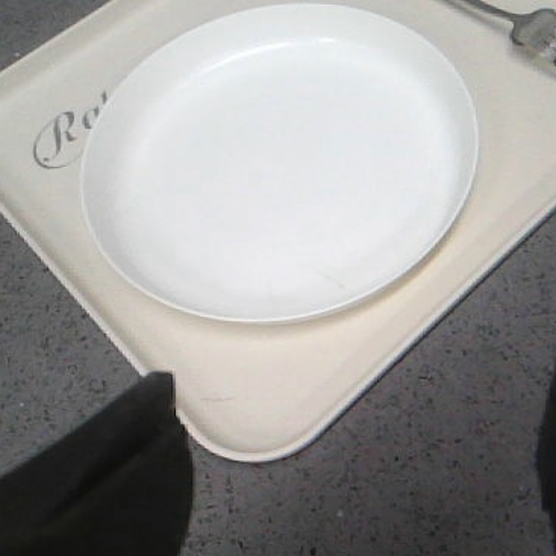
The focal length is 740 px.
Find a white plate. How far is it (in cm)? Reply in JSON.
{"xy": [281, 161], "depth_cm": 36.4}
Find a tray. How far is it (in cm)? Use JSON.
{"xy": [264, 388], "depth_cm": 30.5}
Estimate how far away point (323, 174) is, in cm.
35.7
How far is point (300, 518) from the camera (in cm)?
27.7
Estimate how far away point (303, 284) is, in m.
0.327
